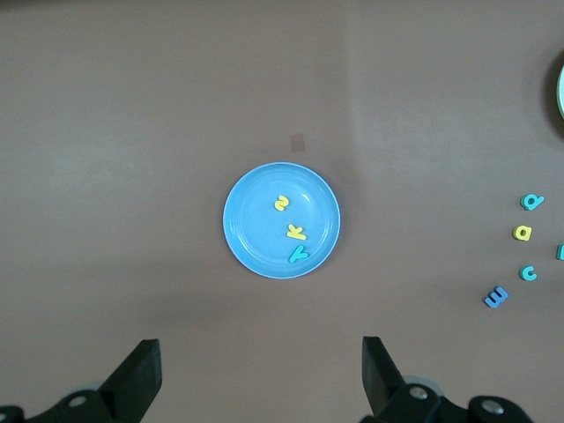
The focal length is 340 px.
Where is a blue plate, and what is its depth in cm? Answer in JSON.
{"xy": [242, 221], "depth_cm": 59.3}
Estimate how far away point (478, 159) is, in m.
0.58
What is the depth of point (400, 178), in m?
0.59
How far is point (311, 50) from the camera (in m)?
0.58
